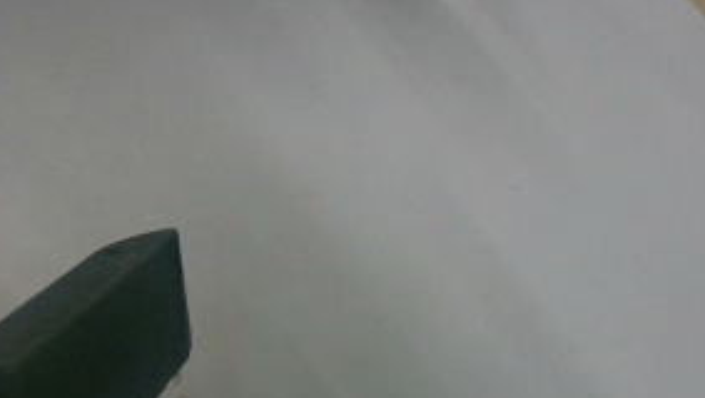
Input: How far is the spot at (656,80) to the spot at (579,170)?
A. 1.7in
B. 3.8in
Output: B.
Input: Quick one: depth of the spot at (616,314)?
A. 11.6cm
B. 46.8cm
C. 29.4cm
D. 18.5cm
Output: D.
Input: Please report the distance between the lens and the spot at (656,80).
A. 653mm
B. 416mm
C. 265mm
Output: C.
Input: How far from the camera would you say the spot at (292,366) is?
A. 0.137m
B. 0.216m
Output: A.
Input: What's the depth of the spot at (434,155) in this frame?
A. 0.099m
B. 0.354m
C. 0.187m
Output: C.
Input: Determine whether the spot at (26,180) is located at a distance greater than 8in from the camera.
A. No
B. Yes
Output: A.
